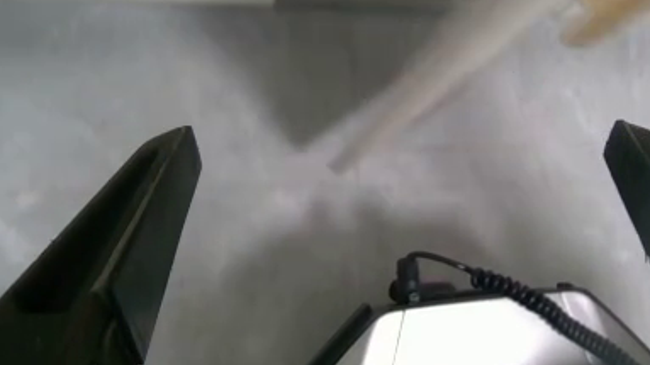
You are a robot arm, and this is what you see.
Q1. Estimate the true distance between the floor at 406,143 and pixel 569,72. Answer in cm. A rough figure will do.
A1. Taking depth into account, the floor at 406,143 and pixel 569,72 are 31 centimetres apart.

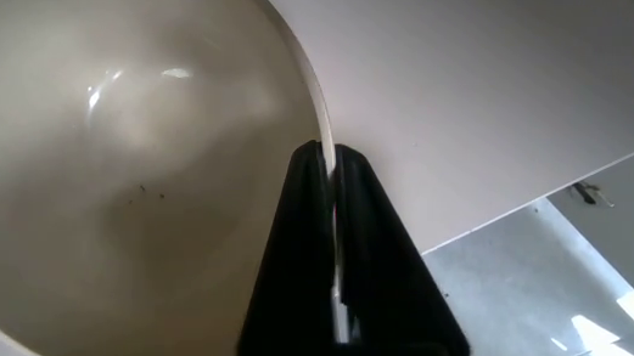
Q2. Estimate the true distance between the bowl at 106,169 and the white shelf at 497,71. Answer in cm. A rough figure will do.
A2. Taking depth into account, the bowl at 106,169 and the white shelf at 497,71 are 18 centimetres apart.

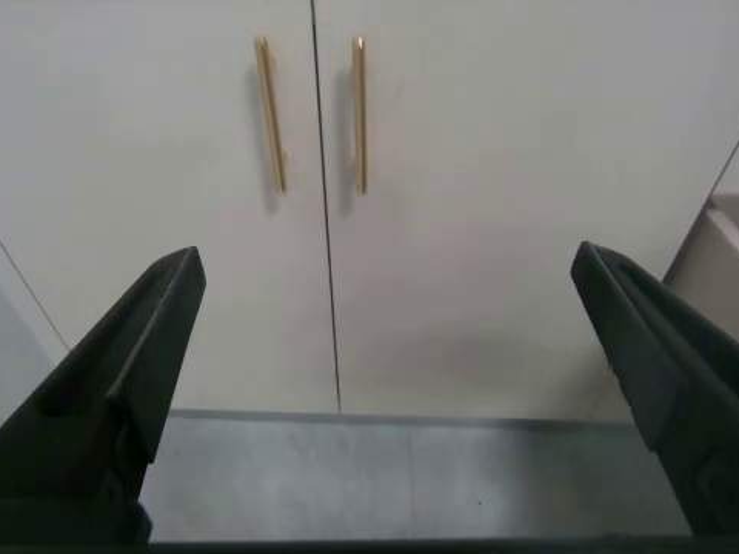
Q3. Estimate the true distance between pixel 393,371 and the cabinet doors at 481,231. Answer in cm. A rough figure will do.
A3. Taking depth into account, pixel 393,371 and the cabinet doors at 481,231 are 27 centimetres apart.

